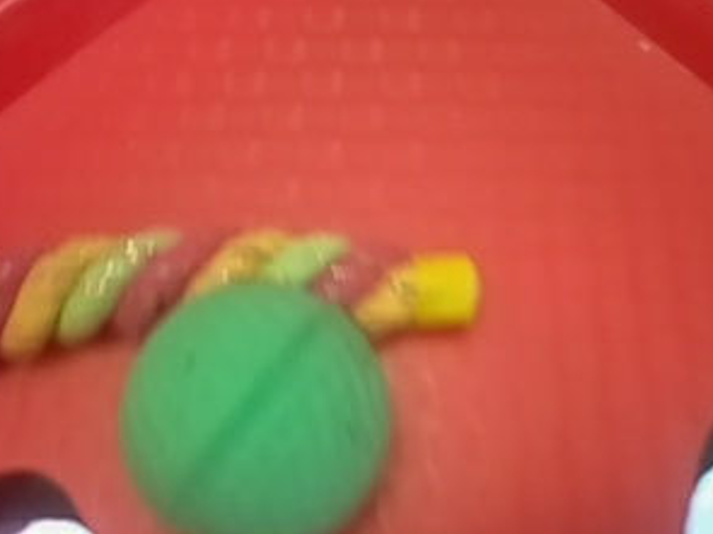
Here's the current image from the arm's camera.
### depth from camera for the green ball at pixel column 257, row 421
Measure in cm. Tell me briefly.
11.1 cm from the camera.

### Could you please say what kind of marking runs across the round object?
A straight, darker diagonal line.

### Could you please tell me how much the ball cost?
I'm sorry, but I can't tell its price from a photo.

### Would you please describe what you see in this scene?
A green ball rests in front of a twisted, multicoloured rope-like object with a yellow end, both on a red surface. Raised red edges are visible in the upper corners, and parts of dark objects, probably the gripper's fingers, show at the lower corners. The picture is rather blurry.

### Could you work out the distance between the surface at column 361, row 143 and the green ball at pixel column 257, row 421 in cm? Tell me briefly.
I'd say 7.1 cm.

